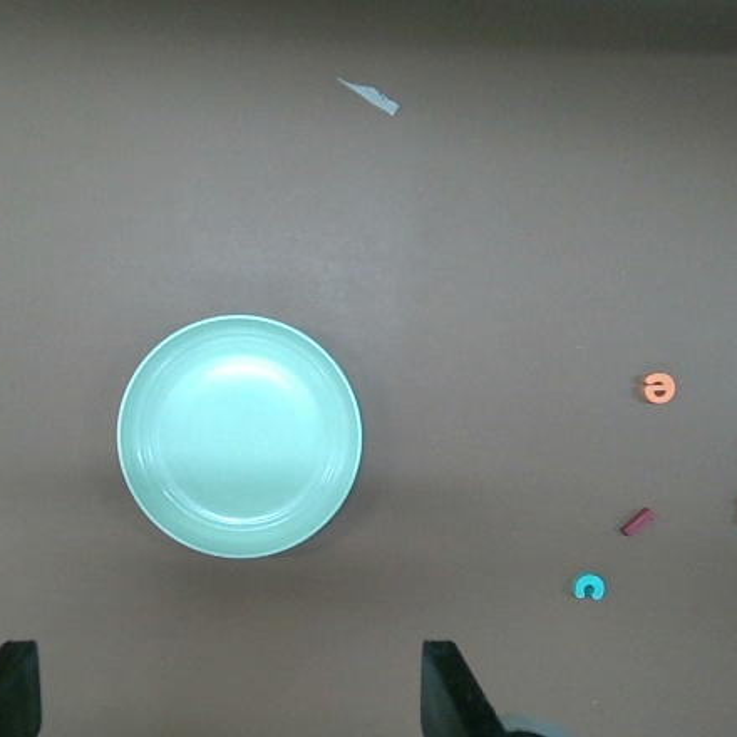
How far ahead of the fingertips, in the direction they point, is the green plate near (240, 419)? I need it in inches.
About 14.9 in, forward only.
